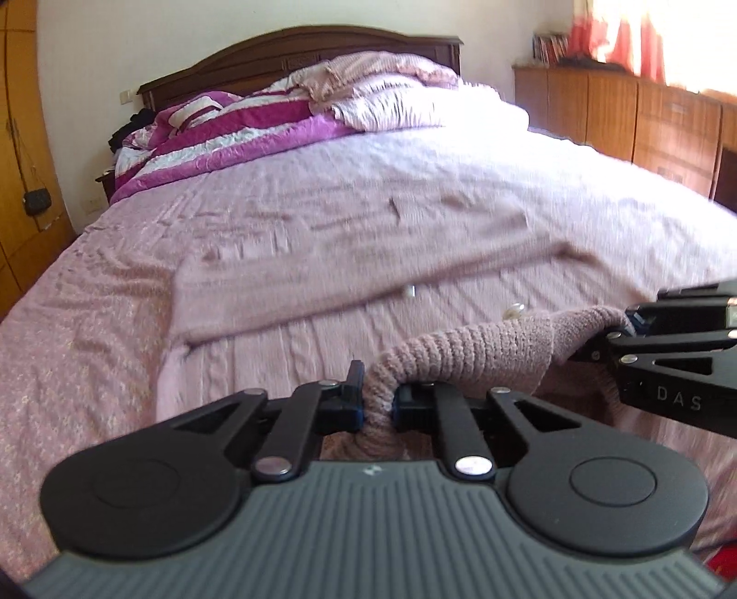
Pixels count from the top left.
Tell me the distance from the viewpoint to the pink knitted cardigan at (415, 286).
Close to 12.5in.
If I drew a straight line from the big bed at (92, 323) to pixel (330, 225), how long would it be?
Just about 14.1in.
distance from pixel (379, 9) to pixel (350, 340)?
I'd say 93.6in.
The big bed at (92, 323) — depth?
The big bed at (92, 323) sits about 12.9in away.
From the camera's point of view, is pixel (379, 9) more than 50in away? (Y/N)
Y
